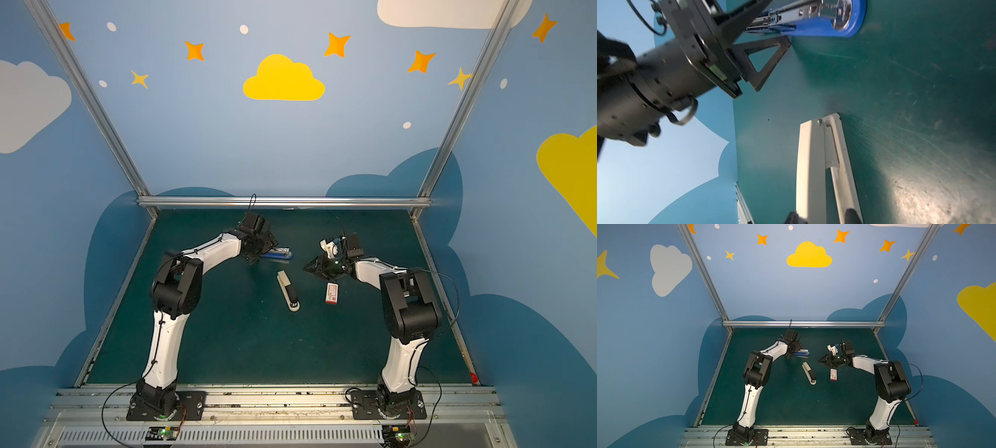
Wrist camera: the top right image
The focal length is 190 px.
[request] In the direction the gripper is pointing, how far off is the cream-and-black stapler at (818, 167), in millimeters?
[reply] 71 millimeters
